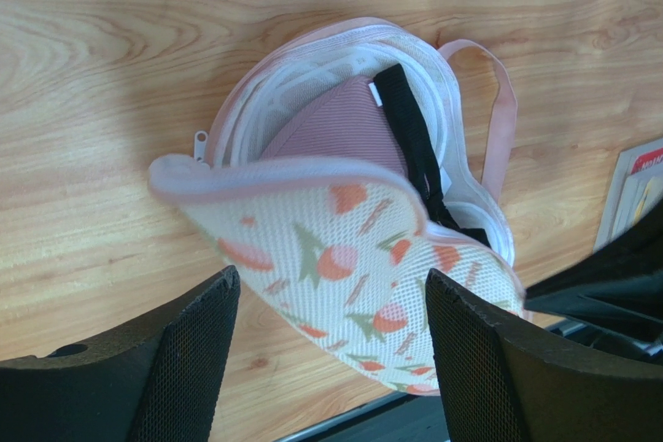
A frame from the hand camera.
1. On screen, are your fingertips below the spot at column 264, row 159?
Yes.
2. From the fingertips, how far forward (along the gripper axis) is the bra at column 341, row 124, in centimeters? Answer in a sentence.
Along the gripper's pointing direction, the bra at column 341, row 124 lies ahead of the fingertips by 13.6cm.
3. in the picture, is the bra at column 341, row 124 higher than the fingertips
Yes.
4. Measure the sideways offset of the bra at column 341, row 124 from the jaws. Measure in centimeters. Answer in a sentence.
Centering the tool tip on the bra at column 341, row 124 calls for a sideways translation of 0.4cm to the right.
